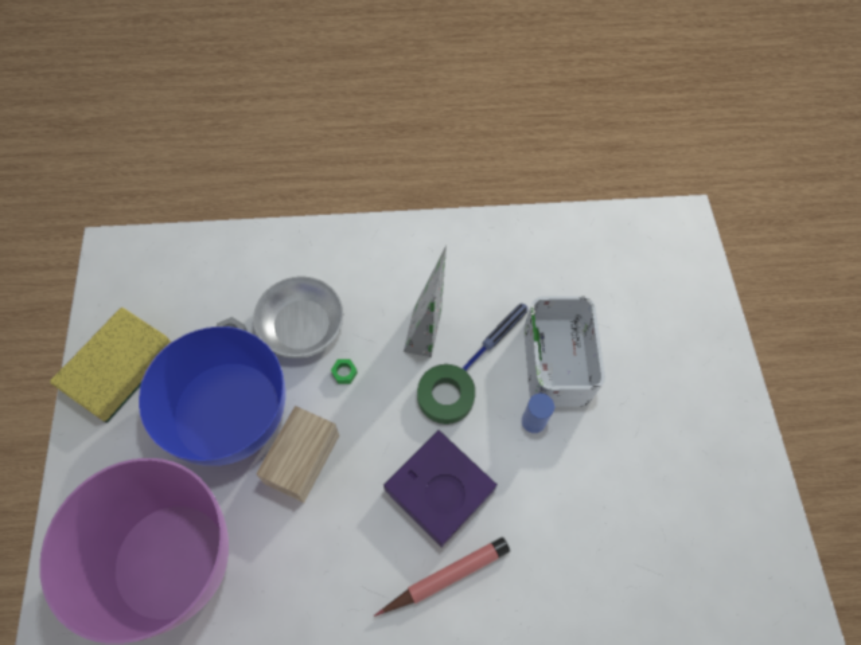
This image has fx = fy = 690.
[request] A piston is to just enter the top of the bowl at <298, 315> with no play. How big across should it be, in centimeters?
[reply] 10
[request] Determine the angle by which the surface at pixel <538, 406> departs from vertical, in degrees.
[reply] 89
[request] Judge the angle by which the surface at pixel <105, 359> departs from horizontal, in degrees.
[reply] 0
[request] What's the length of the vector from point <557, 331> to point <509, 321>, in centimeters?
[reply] 6
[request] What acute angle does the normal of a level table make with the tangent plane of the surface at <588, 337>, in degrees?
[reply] 2
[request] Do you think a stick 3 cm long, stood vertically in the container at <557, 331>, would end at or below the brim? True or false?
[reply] true
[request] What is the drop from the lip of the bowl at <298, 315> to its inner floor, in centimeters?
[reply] 2
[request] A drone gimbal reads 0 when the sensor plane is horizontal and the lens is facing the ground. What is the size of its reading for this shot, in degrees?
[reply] 26
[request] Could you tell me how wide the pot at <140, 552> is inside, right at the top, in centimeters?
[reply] 15
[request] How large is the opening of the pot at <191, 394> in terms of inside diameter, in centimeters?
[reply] 14
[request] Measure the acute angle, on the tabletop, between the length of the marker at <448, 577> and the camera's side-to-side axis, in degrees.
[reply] 27
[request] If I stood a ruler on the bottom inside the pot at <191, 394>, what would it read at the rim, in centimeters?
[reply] 6
